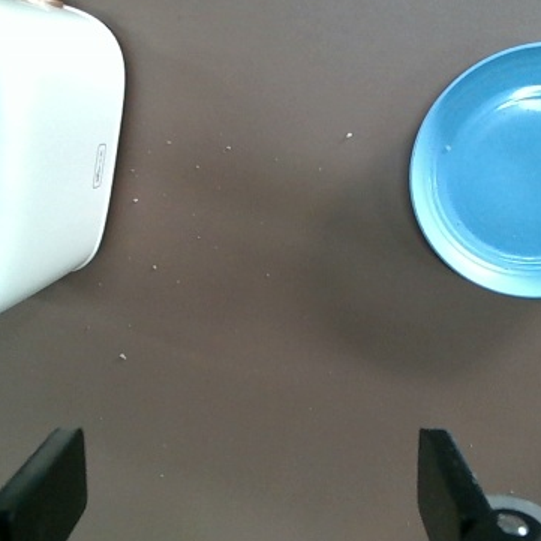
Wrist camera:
To blur out the white toaster for privacy, which half of the image can stay sharp, right or left?
right
A stop to keep the white toaster from being dragged toward the gripper should go on which side of the white toaster, left or right, in the camera's view?
right
